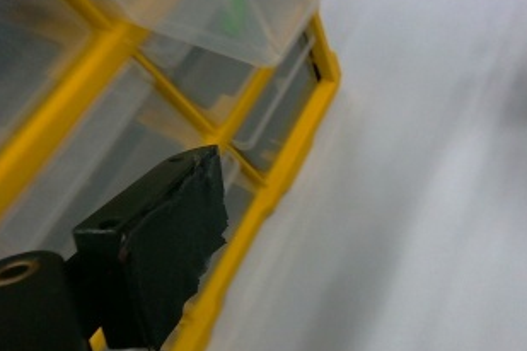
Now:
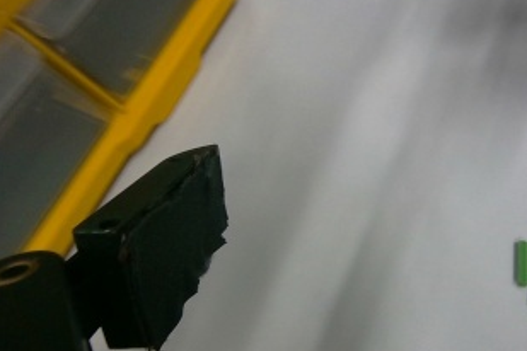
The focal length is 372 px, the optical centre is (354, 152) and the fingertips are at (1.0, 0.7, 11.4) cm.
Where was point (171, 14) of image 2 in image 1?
[295, 109]
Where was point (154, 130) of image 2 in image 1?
[281, 198]
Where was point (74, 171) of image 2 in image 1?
[234, 231]
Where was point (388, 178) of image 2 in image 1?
[459, 237]
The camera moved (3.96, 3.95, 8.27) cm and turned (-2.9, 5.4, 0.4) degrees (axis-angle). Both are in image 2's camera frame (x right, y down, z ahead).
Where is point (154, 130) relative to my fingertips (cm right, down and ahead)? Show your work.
Match in image 1: (281, 198)
Lens distortion: small
With the camera's turn undone = (281, 198) rotated by (2.9, -5.4, -0.4) degrees = (245, 180)
Shift in x = 245 - 154 = 91 px
Pixels from centre = 245 - 354 = -109 px
Depth = (focal length * move right - pixels from centre * move ahead) / shift = (372 * 3.96 - (-109) * 8.27) / 91 = (1473.12 - (-901.43)) / 91 = 2374.55 / 91 = 26.1 cm
Right of the camera = (x - centre x) * depth / focal length = (154 - 354) * 26.1 / 372 = -14.0 cm
Down from the camera = (y - centre y) * depth / focal length = (130 - 152) * 26.1 / 372 = -1.5 cm
From the fingertips = (right, down, depth) - fingertips = (-14.0, -1.5, 26.1) - (1.0, 0.7, 11.4) = (-15.0, -2.2, 14.7) cm
Is that point where the fingertips would close? no
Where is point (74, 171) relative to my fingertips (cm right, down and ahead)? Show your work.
Match in image 1: (234, 231)
Lens distortion: small
With the camera's turn undone = (234, 231) rotated by (2.9, -5.4, -0.4) degrees = (196, 215)
Shift in x = 196 - 74 = 122 px
Pixels from centre = 196 - 354 = -158 px
Depth = (focal length * move right - pixels from centre * move ahead) / shift = (372 * 3.96 - (-158) * 8.27) / 122 = (1473.12 - (-1306.66)) / 122 = 2779.78 / 122 = 22.8 cm
Right of the camera ≈ -17.4 cm
Down from the camera ≈ 1.2 cm
From the fingertips = (right, down, depth) - fingertips = (-17.4, 1.2, 22.8) - (1.0, 0.7, 11.4) = (-18.4, 0.5, 11.4) cm
Is that point where the fingertips would close? no
